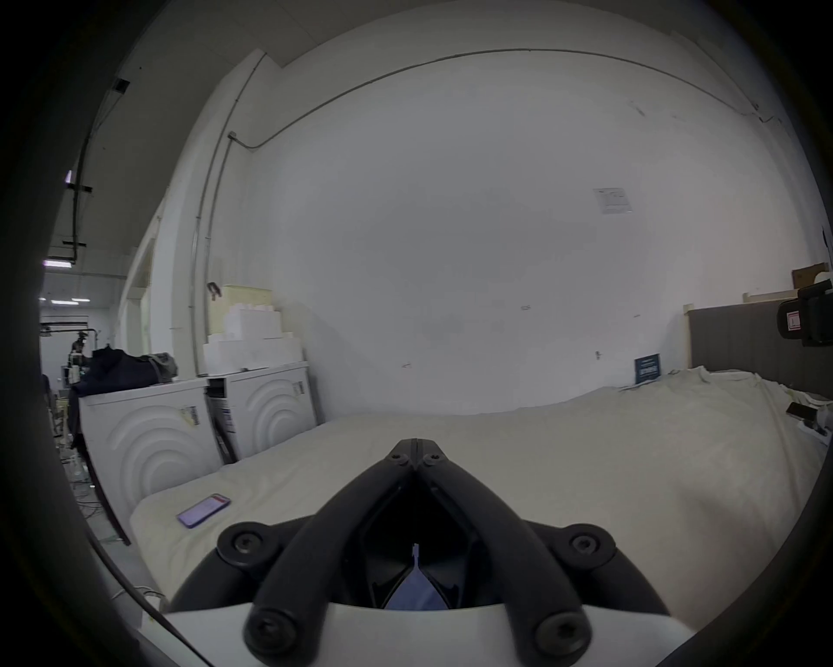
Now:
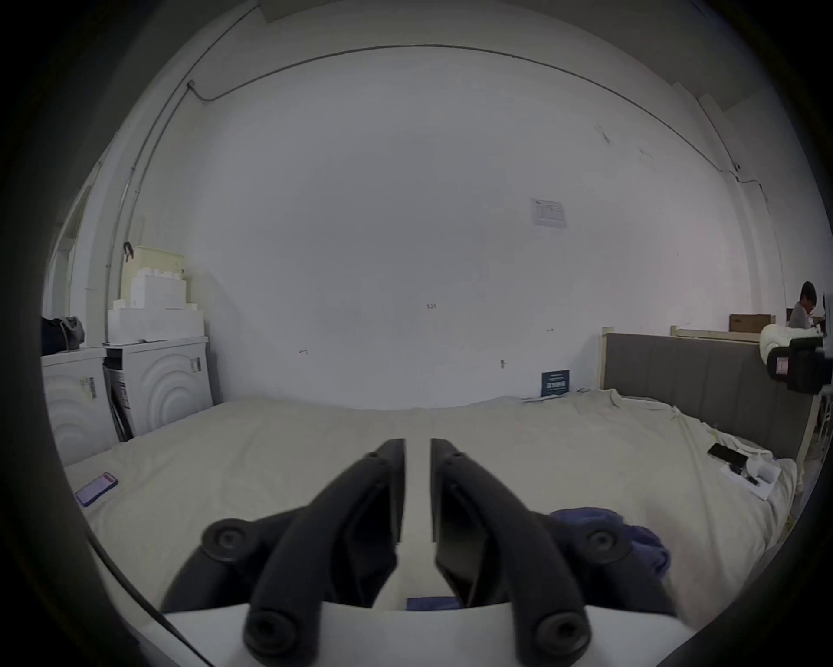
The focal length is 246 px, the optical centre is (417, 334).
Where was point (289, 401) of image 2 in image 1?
[397, 414]
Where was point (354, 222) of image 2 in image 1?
[440, 239]
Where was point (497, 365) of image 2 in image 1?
[594, 357]
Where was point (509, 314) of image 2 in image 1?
[598, 306]
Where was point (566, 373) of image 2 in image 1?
[656, 357]
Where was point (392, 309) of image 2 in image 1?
[490, 315]
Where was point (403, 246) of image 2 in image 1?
[490, 254]
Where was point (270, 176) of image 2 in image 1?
[345, 206]
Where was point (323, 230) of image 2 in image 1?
[410, 250]
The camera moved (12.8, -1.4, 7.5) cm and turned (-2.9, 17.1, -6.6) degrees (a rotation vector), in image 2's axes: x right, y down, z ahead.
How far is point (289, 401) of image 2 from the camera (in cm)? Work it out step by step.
Match in image 1: (397, 414)
Lens distortion: too large to triangulate
Depth ≈ 111.5 cm
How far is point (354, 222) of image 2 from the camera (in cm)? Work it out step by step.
Match in image 1: (440, 239)
Lens distortion: too large to triangulate
Depth ≈ 112.2 cm
